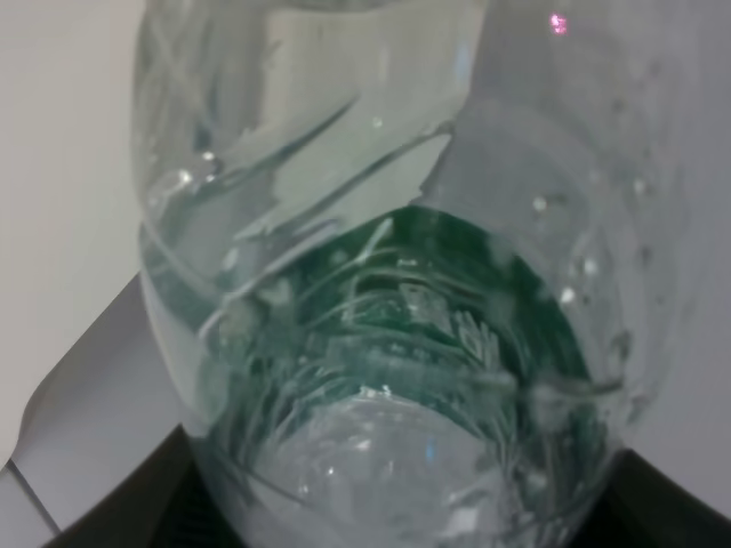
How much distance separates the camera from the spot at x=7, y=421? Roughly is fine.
0.28m
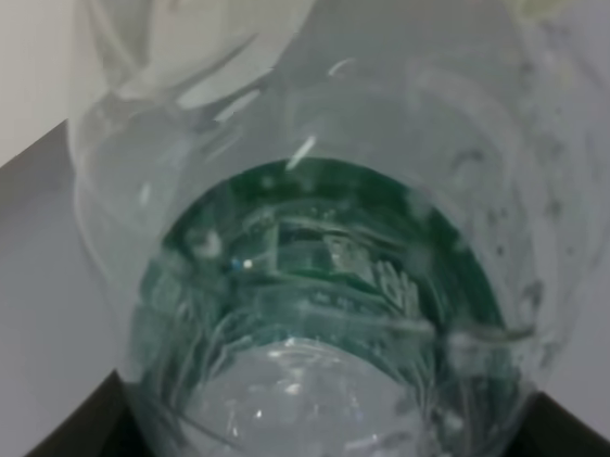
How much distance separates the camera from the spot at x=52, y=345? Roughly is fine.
0.36m
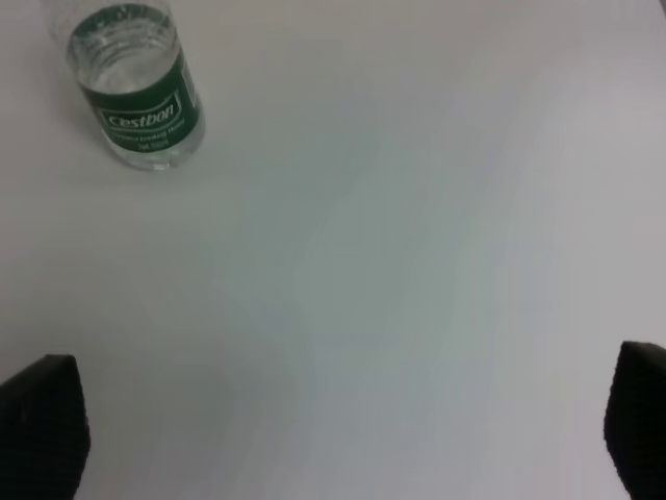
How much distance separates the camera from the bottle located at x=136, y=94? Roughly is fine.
0.31m
